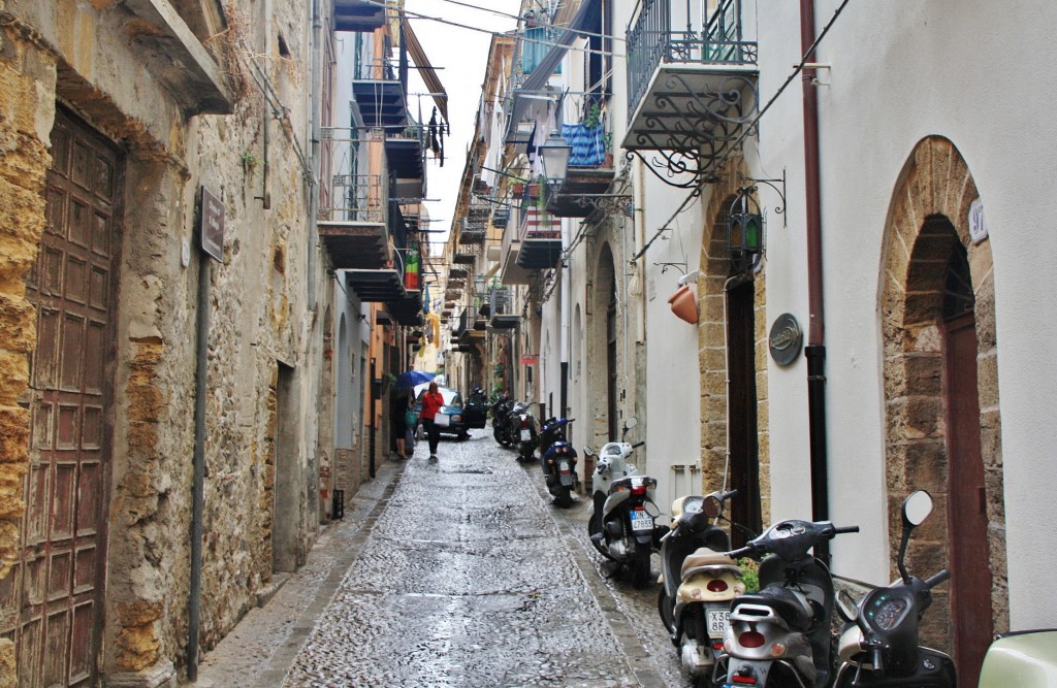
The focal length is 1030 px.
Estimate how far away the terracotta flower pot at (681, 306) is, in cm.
957.8
